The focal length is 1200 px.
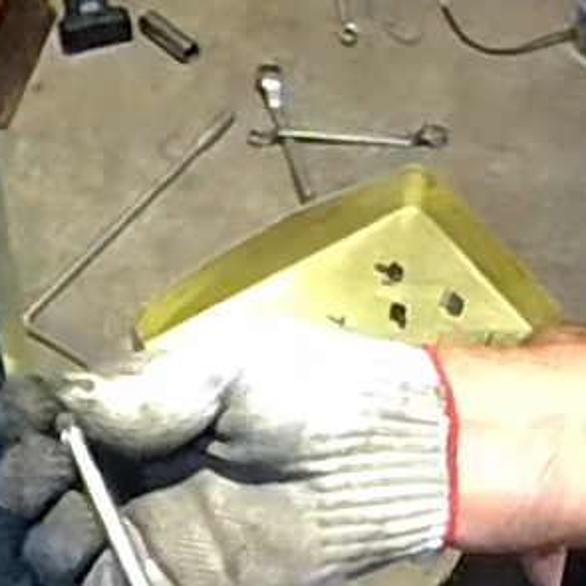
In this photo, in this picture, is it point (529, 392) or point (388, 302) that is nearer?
point (529, 392)

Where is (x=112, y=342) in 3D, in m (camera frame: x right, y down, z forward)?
(-0.156, 0.042, 1.049)

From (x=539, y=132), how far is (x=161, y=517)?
0.928m

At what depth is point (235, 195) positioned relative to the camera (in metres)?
1.169

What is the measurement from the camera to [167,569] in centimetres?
37.7

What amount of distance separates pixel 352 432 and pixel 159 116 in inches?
36.32

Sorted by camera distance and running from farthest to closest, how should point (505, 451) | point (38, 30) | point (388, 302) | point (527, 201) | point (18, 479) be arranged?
point (38, 30)
point (527, 201)
point (388, 302)
point (505, 451)
point (18, 479)

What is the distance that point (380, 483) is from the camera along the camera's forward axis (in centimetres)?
36.5

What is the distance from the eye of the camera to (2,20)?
129.0 centimetres

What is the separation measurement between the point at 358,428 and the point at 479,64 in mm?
994

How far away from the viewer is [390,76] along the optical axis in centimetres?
127.5

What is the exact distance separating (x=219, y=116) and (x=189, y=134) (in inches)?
1.47

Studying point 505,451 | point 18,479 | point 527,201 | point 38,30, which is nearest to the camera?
point 18,479

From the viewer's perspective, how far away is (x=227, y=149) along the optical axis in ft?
3.940

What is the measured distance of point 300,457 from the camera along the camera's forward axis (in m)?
0.361

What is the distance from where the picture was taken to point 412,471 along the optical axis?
0.367 meters

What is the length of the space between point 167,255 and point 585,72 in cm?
50.2

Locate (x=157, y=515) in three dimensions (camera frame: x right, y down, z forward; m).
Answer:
(-0.042, 0.069, 0.380)

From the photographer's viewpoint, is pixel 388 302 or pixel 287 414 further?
pixel 388 302

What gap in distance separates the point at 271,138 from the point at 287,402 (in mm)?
877

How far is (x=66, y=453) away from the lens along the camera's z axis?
1.131ft

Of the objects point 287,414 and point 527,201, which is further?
point 527,201

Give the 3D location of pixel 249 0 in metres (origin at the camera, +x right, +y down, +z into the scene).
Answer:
(-0.050, -0.335, 1.369)
